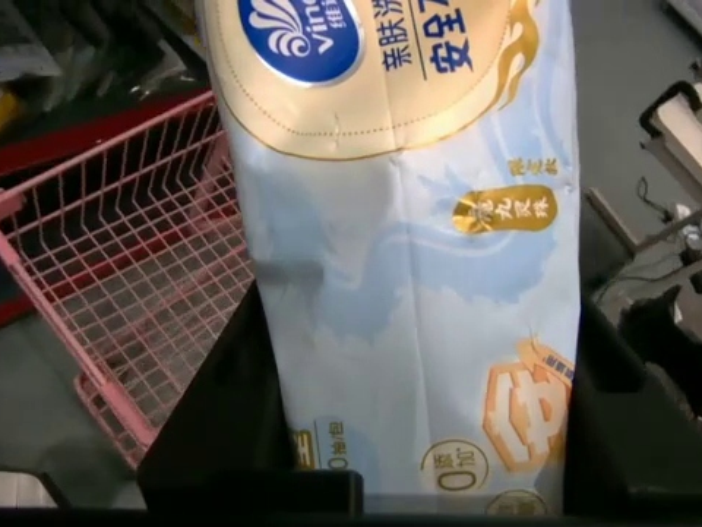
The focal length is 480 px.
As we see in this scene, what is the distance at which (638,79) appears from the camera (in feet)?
8.466

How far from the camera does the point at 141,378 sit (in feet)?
3.474

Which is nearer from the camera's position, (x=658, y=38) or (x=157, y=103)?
(x=157, y=103)

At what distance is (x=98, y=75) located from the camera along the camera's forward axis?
2.599 feet

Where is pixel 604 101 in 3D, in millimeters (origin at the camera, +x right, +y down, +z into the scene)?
(1299, -828, 2383)

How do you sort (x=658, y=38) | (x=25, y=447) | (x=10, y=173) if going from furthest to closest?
(x=658, y=38) → (x=25, y=447) → (x=10, y=173)

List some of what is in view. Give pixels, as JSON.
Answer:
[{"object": "large soft pack", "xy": [399, 218]}]

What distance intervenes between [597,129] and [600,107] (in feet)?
0.545

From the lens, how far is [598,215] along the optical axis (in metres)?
1.934

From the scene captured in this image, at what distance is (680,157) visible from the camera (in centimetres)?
106.5

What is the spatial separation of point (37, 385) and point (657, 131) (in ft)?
4.964

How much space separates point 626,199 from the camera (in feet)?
7.029

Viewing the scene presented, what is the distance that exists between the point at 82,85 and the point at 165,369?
61.7 cm

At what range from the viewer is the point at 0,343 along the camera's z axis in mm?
1037

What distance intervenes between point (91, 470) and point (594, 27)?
10.097 feet

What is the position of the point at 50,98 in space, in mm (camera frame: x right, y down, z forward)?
(-462, -253, 742)

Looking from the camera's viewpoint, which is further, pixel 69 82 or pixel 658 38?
pixel 658 38

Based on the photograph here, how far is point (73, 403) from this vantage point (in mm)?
1045
